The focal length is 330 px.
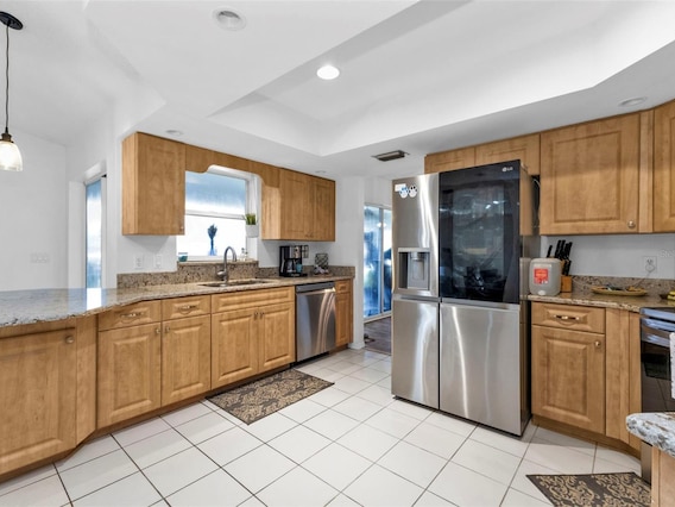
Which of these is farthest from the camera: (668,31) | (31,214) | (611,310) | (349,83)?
(31,214)

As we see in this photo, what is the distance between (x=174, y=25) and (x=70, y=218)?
3710mm

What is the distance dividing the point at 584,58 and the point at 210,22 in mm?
2143

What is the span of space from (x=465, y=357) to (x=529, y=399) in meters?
0.55

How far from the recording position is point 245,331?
3.06 metres

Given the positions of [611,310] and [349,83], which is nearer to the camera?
[611,310]

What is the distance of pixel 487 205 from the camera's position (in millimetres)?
2501

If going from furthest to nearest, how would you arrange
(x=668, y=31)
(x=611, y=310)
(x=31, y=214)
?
(x=31, y=214)
(x=611, y=310)
(x=668, y=31)

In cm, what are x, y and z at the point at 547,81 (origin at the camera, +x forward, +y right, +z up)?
(219, 134, 110)

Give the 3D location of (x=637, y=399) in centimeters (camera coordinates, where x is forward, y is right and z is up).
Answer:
(212, 184, -90)

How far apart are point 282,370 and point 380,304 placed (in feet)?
10.1

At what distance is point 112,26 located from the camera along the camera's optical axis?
1.46 m

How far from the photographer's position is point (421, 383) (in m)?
2.79

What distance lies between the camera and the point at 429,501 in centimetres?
174

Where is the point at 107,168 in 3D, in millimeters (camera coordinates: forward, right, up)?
(2925, -2117, 779)

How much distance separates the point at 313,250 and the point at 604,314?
3242mm

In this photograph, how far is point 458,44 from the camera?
84.6 inches

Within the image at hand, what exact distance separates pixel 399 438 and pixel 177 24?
2.76 m

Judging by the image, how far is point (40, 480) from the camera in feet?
5.78

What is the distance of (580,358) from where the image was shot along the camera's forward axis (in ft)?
7.66

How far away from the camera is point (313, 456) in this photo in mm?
2078

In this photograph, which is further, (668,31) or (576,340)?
(576,340)

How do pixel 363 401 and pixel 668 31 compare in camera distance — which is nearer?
pixel 668 31
